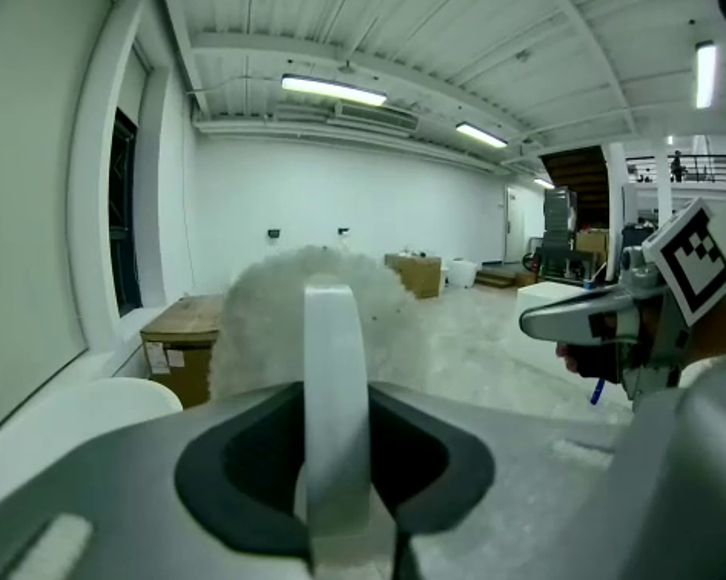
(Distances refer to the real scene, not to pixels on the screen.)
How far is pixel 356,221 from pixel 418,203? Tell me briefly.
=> Measured point to point, pixel 356,221 and pixel 418,203 are 1.20m apart.
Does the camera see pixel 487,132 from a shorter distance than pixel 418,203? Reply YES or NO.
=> YES
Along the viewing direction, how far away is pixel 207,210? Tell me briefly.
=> Pixel 207,210 appears at a camera distance of 2.42m.
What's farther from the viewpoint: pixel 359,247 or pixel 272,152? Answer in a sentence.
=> Of pixel 359,247 and pixel 272,152, the camera is farther from pixel 359,247.
